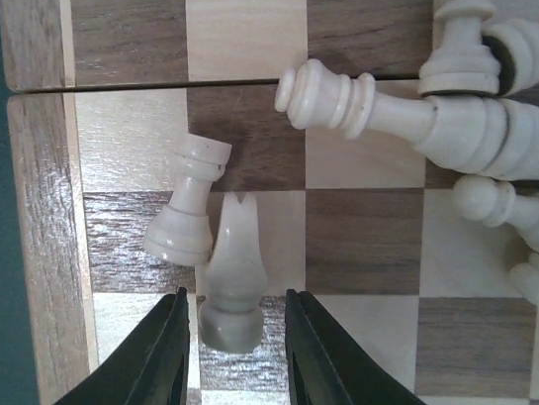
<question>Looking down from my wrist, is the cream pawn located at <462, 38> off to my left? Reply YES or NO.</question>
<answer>NO</answer>
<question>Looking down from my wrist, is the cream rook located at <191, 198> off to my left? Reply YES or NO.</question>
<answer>YES</answer>
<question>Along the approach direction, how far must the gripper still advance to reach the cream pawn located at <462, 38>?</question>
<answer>Roughly 1.9cm.</answer>
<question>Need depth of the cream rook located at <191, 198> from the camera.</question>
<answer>Around 9.4cm.</answer>
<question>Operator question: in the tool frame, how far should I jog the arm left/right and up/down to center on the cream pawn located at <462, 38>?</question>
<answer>4.9cm right; 6.2cm up.</answer>
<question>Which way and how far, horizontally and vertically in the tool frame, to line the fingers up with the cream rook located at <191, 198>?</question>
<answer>1.1cm left; 2.6cm up.</answer>
